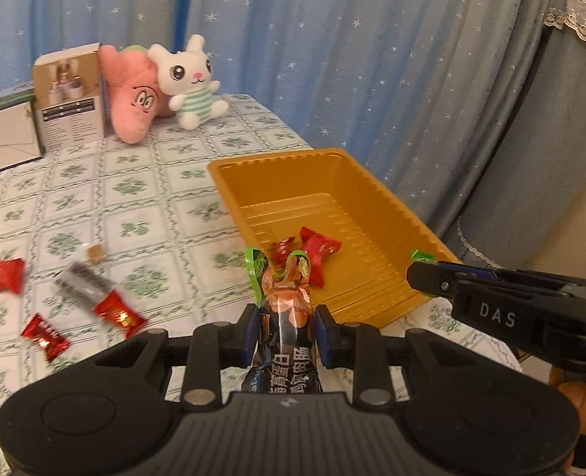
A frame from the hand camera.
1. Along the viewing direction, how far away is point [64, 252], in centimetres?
29.0
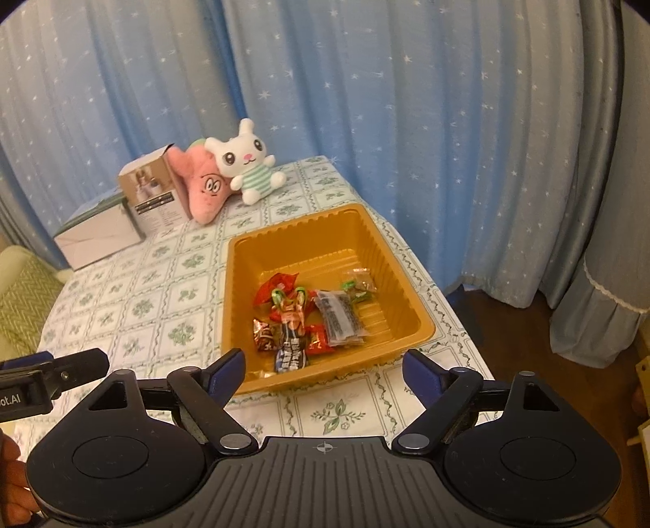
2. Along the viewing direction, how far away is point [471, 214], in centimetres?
102.6
